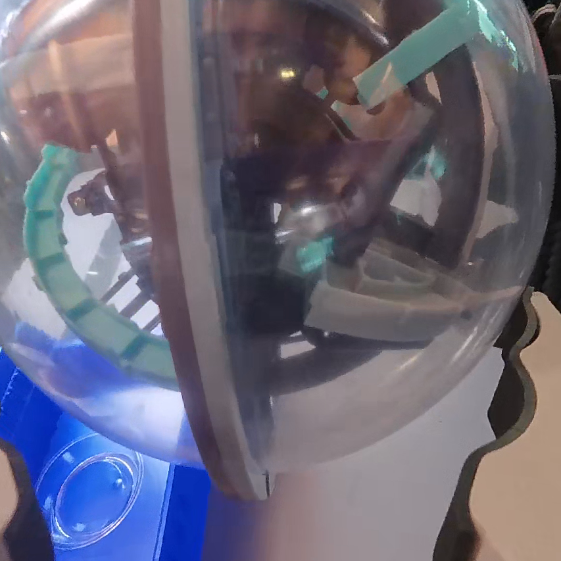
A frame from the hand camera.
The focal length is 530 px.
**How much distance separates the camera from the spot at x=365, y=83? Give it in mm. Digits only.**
97

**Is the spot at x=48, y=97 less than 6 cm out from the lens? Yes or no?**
No

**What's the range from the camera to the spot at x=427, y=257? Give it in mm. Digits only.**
101

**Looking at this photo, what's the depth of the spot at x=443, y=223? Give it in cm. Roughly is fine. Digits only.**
10

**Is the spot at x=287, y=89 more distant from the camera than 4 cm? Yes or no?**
Yes

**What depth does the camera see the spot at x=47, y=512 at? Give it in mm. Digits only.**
468

